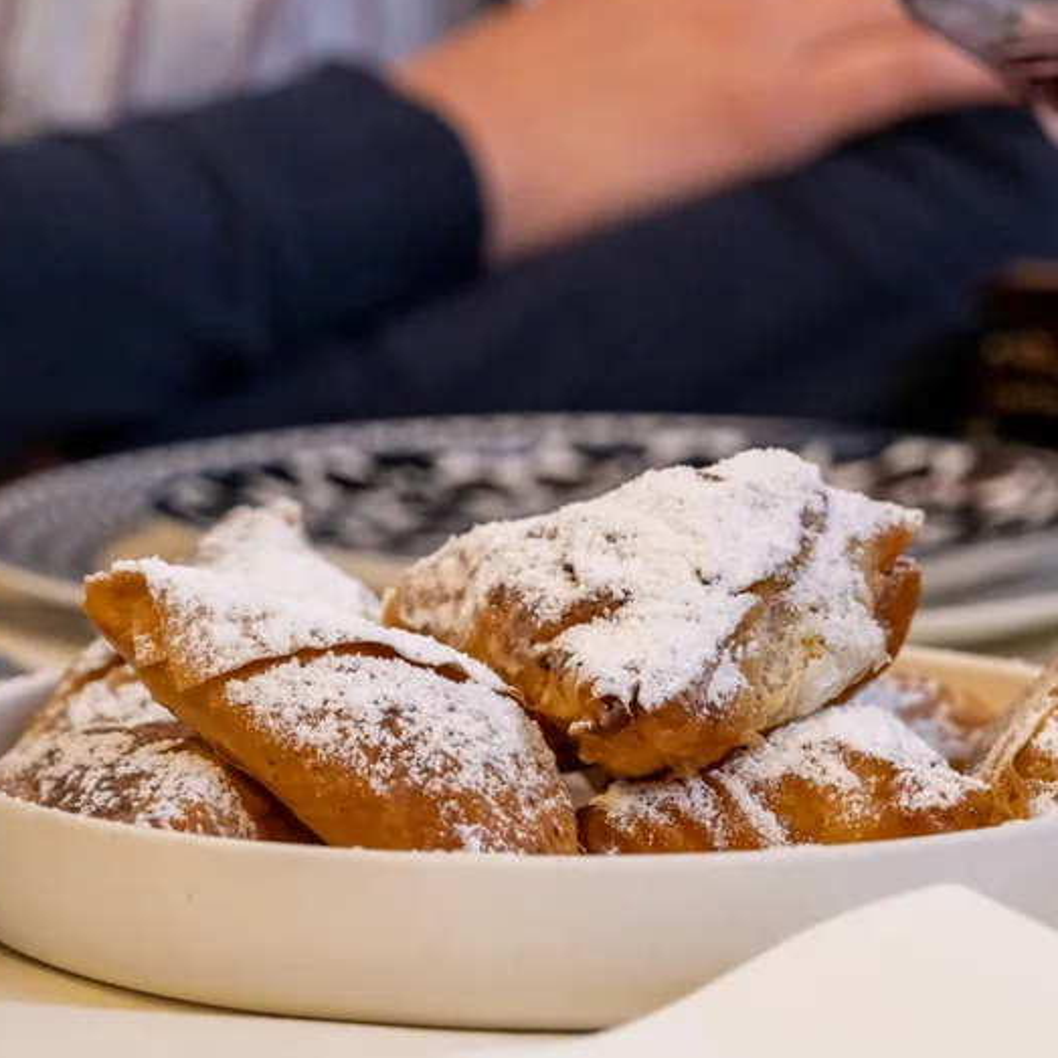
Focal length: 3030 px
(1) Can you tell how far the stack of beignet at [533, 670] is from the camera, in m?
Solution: about 0.477 meters
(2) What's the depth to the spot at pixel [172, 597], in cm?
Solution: about 47.3 centimeters
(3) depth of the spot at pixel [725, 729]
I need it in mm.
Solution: about 466 millimeters
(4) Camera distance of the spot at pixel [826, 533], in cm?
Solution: about 49.6 centimeters
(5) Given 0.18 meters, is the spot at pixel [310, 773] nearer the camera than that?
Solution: no
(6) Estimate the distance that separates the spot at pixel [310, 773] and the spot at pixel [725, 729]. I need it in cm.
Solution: about 6.4 centimeters
